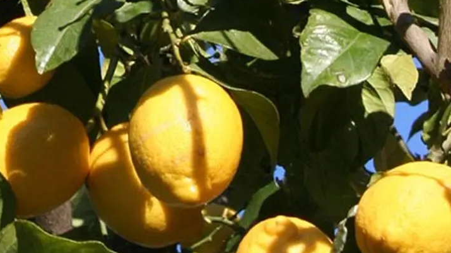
A grasp on the ripe lemon at (186, 140) requires a jaw opening of about 0.07 m.
